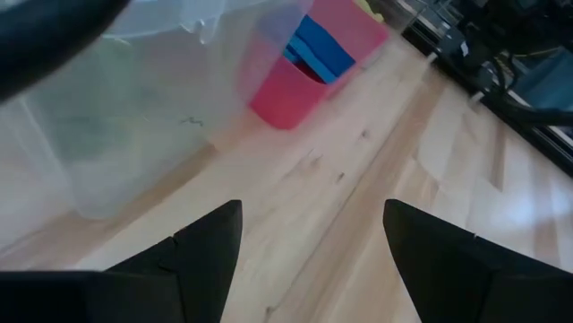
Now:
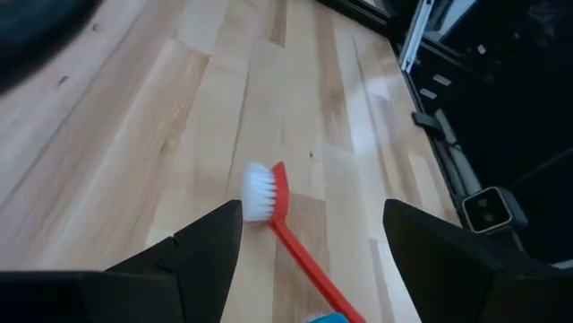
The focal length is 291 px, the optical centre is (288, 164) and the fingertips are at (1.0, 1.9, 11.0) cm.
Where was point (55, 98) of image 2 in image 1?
[336, 190]
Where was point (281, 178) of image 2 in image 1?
out of view
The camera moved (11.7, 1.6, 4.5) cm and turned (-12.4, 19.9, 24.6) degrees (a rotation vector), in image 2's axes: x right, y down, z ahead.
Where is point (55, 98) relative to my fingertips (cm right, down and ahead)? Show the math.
Same point in image 1: (336, 190)
Lens distortion: small
Without the rotation = (336, 190) rotated by (12.4, -19.9, -24.6) degrees = (229, 127)
Shift in x = 229 − 55 = 174 px
Pixels from centre = 229 − 288 = -59 px
Depth = (focal length × move right − pixels from centre × move ahead) / shift = (291 × 11.7 − (-59) × 4.5) / 174 = (3404.7 − (-265.5)) / 174 = 3670.2 / 174 = 21.1 cm
Right of the camera ≈ -17.1 cm
Down from the camera ≈ -4.9 cm
From the fingertips = (right, down, depth) − fingertips = (-17.1, -4.9, 21.1) − (1.0, 1.9, 11.0) = (-18.1, -6.8, 10.1) cm
Between the fingers? no
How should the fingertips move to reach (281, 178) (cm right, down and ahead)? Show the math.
Same point in image 1: out of view, so can't triangulate
Depth ≈ 20.7 cm
Right of the camera = (x − centre x) × depth / focal length = (281 − 288) × 20.7 / 291 = -0.5 cm
Down from the camera = (y − centre y) × depth / focal length = (178 − 164) × 20.7 / 291 = 1.0 cm
From the fingertips = (right, down, depth) − fingertips = (-0.5, 1.0, 20.7) − (1.0, 1.9, 11.0) = (-1.5, -0.9, 9.7) cm
Between the fingers? no
